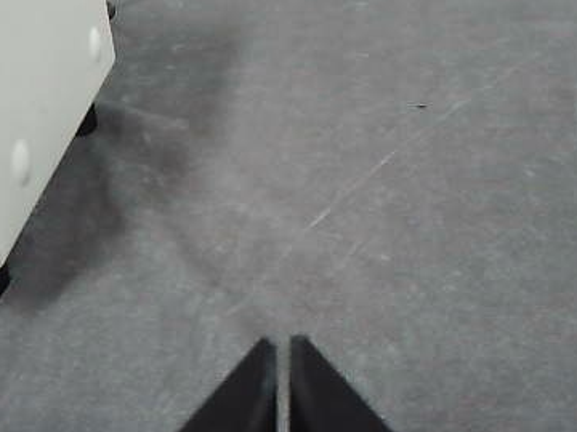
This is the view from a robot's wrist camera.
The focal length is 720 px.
Compute the depth of the point at <125, 103> in camera coordinates. (in centimeters)
The point at <125, 103> sits about 45.1 centimetres away.

Give me the depth of the point at <435, 295>. (in centimeters)
30.6 centimetres.

I wonder if the point at <132, 370> is further away from the camera than the point at <129, 7>.
no

